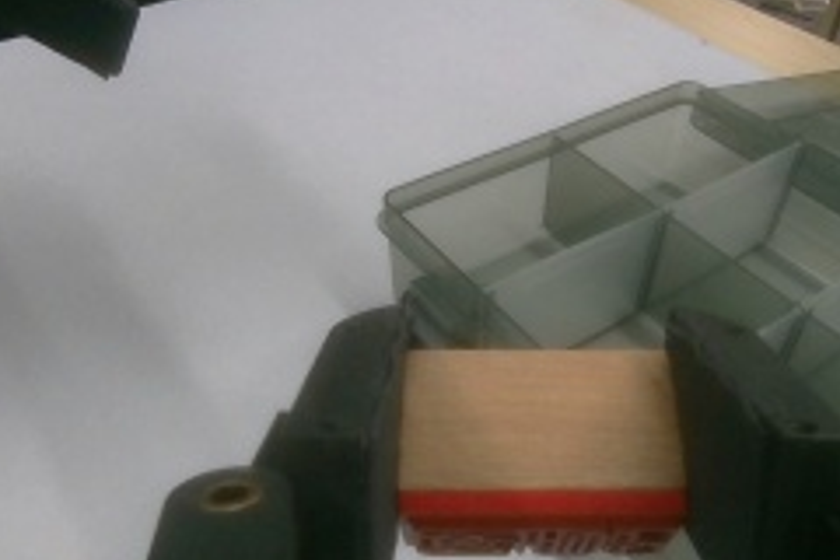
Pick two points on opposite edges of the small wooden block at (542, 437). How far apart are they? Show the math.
Actual size ≈ 2.4 cm
Edges: (542, 351), (542, 551)
Size in pixels = 551 - 351 = 200 px
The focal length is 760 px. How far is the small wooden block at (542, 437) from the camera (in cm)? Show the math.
Depth = focal length * actual size / size in pixels = 760 * 2.4 / 200 = 9.1 cm
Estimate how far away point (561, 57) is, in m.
0.369
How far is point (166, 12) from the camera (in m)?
0.391
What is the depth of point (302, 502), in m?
0.069
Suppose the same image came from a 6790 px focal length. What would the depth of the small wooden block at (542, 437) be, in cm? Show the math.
Depth = focal length * actual size / size in pixels = 6790 * 2.4 / 200 = 81.5 cm
